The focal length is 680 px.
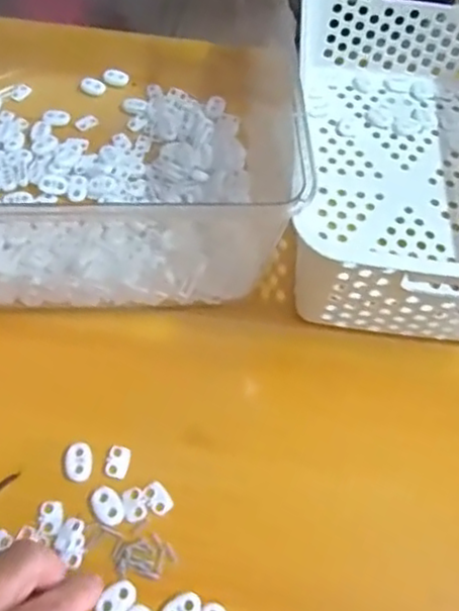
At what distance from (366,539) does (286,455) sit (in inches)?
2.78

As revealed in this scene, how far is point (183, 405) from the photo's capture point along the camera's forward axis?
46.4 centimetres

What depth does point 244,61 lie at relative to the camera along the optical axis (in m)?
0.609

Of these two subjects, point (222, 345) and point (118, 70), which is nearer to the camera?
point (222, 345)

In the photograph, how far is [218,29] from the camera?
0.912 m

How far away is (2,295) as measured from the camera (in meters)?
0.447

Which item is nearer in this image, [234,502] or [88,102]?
[234,502]

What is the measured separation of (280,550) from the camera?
0.446m

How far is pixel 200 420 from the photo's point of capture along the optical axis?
0.462m

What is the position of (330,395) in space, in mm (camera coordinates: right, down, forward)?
(69, 61, 476)

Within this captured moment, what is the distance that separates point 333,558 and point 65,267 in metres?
0.256

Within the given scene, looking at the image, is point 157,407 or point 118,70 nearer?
point 157,407

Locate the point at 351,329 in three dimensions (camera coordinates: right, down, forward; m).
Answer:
(0.085, 0.016, 0.480)

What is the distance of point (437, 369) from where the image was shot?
0.479m

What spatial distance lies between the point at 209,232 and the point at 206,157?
83 millimetres

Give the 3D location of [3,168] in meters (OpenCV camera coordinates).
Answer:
(-0.177, -0.108, 0.526)

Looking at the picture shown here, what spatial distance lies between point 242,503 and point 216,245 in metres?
0.168

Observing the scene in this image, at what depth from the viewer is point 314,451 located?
0.469 metres

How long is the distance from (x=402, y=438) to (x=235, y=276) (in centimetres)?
15.7

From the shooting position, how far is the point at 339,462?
1.535ft

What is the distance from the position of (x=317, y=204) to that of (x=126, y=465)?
0.245 metres
